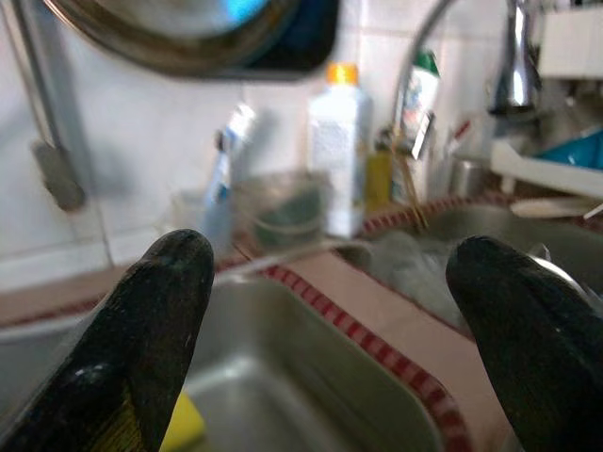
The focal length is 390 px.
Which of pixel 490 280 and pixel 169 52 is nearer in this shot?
pixel 490 280

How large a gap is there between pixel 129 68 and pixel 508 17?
0.431 meters

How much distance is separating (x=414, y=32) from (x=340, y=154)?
0.278 meters

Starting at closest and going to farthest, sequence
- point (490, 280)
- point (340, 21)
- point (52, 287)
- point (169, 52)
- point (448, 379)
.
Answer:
1. point (490, 280)
2. point (448, 379)
3. point (169, 52)
4. point (52, 287)
5. point (340, 21)

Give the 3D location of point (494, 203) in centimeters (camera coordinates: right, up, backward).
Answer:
(34.7, 3.4, -69.9)

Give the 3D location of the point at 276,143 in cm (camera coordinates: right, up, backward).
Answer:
(-4.3, 11.1, -53.3)

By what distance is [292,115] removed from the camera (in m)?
0.534

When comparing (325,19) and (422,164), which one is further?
(422,164)

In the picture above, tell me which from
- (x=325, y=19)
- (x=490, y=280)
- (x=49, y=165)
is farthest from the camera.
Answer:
(x=325, y=19)

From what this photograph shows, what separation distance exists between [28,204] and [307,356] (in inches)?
13.13

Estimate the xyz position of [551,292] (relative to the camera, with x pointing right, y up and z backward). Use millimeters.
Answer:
(46, -13, -71)

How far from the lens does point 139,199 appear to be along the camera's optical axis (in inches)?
17.70

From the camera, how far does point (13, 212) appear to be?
15.00 inches

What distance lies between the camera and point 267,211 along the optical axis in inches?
17.32

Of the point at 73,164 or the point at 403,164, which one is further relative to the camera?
the point at 403,164

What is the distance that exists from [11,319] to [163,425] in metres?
0.391

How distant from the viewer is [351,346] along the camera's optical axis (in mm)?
351

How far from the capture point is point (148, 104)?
42.2cm

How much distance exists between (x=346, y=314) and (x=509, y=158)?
0.501 meters

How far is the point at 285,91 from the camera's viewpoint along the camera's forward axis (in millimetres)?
517

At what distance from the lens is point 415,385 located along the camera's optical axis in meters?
0.298

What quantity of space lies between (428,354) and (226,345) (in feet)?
0.830

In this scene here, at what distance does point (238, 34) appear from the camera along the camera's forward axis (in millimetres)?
388
